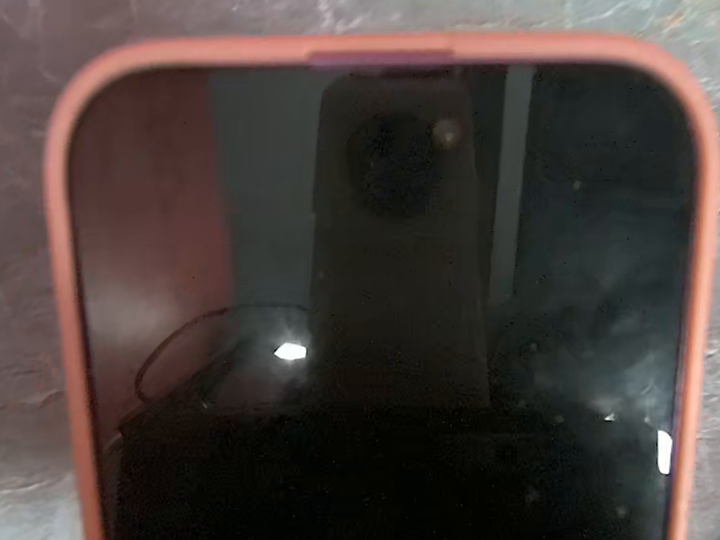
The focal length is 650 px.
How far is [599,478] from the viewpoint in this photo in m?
0.080

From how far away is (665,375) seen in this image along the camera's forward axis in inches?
3.13

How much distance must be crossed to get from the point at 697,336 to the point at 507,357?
0.93 inches

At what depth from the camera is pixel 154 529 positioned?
0.263ft

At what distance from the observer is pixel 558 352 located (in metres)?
0.080

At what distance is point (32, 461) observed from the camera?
166 mm

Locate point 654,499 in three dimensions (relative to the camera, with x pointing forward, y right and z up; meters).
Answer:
(0.080, 0.038, -0.028)

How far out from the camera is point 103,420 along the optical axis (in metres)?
0.078

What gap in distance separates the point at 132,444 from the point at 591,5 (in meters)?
0.227

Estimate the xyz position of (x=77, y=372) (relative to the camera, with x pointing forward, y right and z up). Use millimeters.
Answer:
(77, -33, -11)

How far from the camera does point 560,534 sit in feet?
0.265

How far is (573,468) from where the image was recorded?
0.081 m

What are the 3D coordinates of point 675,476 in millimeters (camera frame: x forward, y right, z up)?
(80, 40, -25)

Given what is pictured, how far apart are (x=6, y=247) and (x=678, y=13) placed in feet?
0.812

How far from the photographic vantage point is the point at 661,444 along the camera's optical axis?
0.080 m
